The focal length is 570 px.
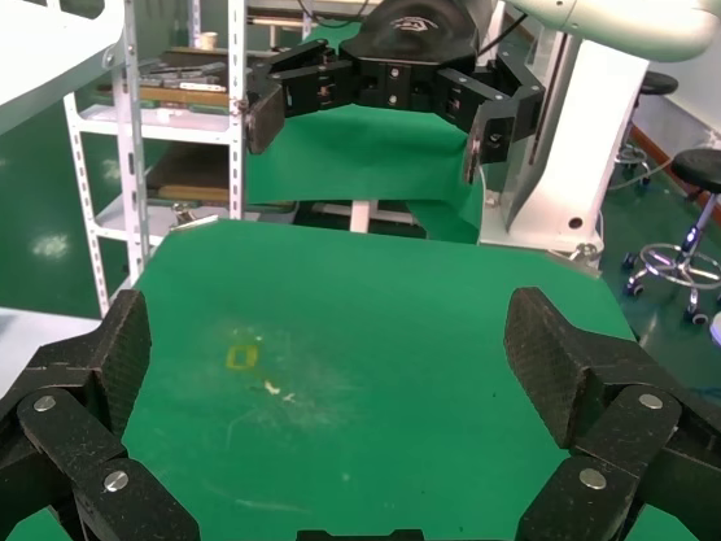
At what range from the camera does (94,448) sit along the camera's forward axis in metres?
0.089

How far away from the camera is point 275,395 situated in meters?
0.535

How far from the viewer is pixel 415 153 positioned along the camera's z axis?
1.410 meters

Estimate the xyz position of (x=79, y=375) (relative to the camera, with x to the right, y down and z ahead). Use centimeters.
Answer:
(-5.8, 2.2, 11.0)

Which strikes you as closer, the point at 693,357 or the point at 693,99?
the point at 693,357

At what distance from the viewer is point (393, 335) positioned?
636mm

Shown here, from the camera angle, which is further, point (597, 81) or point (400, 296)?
point (597, 81)

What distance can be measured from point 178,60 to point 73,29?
1252 mm

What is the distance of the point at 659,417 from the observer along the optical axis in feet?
0.353

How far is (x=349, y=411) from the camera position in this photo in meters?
0.532

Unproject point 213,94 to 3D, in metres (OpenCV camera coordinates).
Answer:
(-0.400, -0.478, 1.487)

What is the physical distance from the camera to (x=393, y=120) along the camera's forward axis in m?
1.360

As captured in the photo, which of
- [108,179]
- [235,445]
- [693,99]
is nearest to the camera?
[235,445]

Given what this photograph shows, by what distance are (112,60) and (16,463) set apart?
52.6 cm

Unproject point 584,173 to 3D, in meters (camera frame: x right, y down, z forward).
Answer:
(0.735, -0.325, 1.989)

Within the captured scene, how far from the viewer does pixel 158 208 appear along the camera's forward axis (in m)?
1.675

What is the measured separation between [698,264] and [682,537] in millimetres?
2657

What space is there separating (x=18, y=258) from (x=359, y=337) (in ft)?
6.685

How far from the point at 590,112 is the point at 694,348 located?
3.409ft

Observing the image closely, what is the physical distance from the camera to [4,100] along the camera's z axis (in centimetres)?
36.9

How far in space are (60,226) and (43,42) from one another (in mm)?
2101

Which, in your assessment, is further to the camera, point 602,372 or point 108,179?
point 108,179

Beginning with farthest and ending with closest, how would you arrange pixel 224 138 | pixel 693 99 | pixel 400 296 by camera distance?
1. pixel 693 99
2. pixel 224 138
3. pixel 400 296
